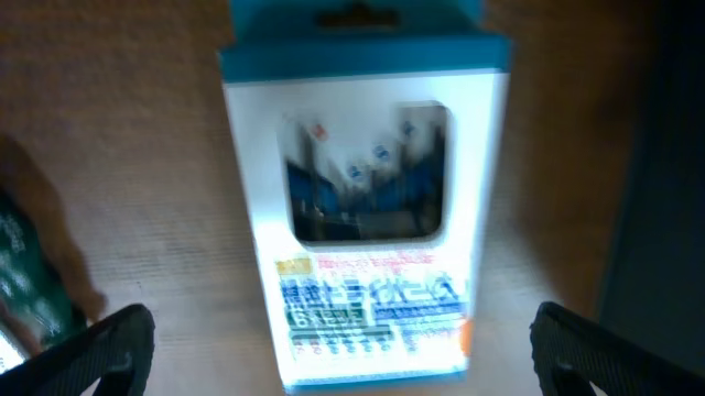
Estimate the distance between the camera and the surface at (21, 166). Report lengths in centimetres.
Answer:
12.4
Next: the surface at (590, 149) or the surface at (164, 333), which is closer to the camera?
Answer:
surface at (590, 149)
Find how much deeper the surface at (602, 177) is than the surface at (313, 136) in this image. Report lengths in centimetres.
Answer:
2.7
